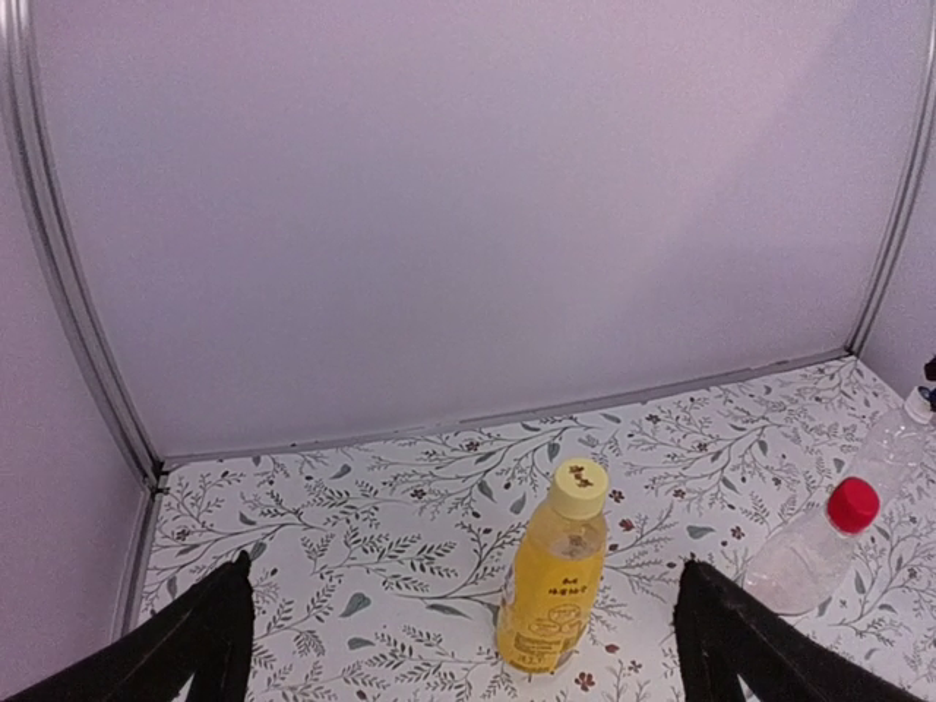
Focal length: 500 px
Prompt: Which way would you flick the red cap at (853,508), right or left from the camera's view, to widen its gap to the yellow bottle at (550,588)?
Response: right

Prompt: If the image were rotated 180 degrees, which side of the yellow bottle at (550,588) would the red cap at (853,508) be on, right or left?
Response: left

